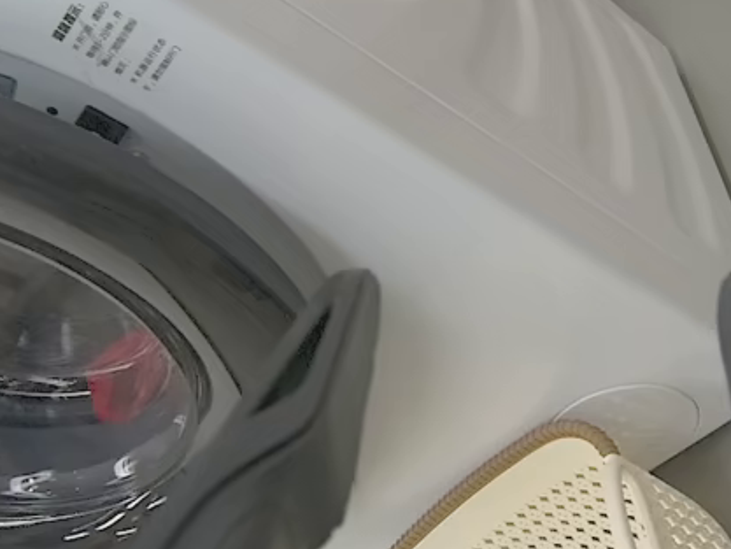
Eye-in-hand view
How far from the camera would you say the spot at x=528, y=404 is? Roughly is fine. Depth: 576 mm.
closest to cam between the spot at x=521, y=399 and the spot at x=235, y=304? It's the spot at x=235, y=304.
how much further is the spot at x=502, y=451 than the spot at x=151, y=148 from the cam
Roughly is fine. 186 mm.
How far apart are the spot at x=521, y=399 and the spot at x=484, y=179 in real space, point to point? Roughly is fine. About 188 mm.
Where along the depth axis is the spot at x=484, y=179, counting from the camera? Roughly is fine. It's about 440 mm away.
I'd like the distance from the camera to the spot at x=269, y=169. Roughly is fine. Depth: 438 mm.
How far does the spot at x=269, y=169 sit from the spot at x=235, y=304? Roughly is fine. Roughly 67 mm.
